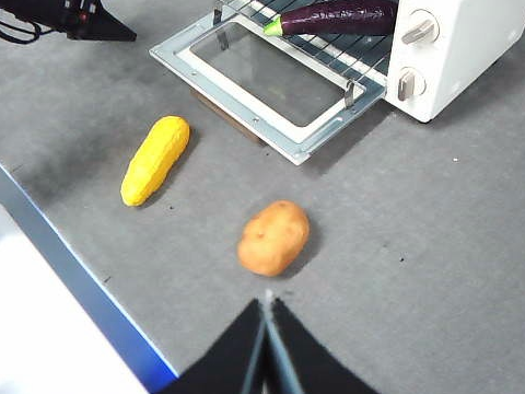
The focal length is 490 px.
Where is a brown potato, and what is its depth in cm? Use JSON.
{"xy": [275, 235], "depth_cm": 50.4}
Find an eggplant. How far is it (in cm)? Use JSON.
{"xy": [366, 14], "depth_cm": 56.9}
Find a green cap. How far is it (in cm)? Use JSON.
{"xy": [272, 30], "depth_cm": 61.5}
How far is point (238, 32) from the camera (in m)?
0.753
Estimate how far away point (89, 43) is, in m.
0.763
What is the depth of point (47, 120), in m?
0.681
